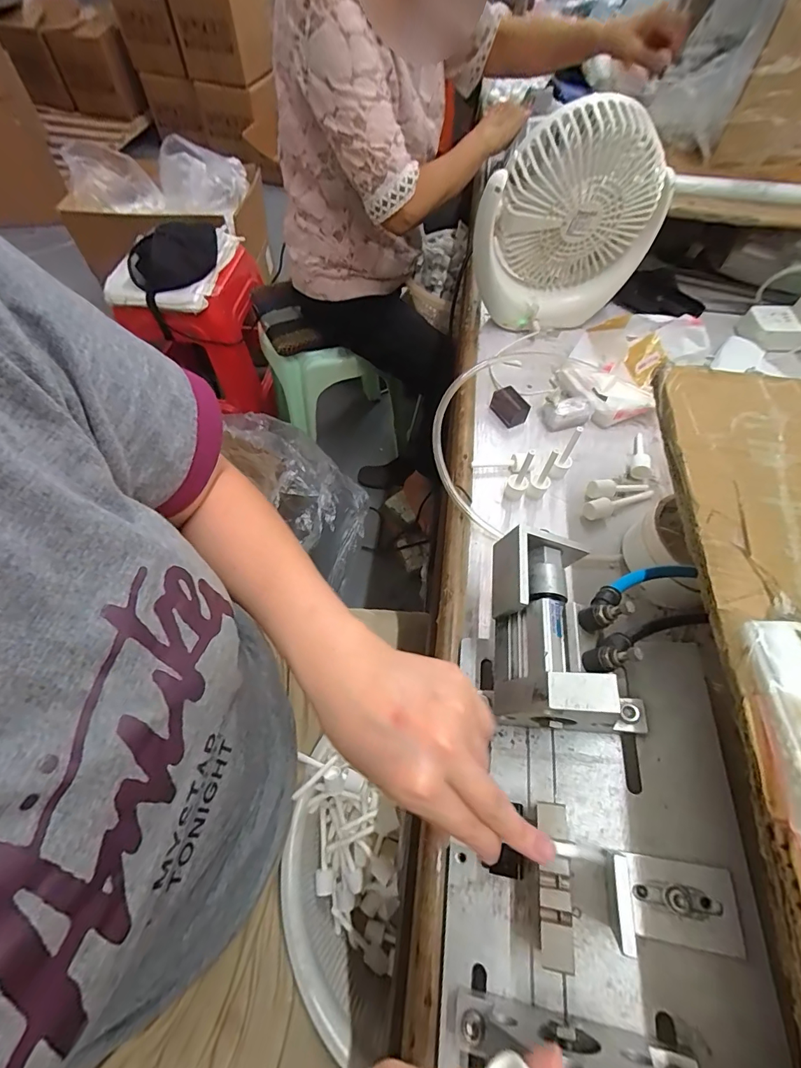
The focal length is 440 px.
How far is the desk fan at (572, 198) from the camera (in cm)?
48.9
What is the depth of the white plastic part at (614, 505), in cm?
42.7
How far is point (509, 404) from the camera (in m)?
0.473
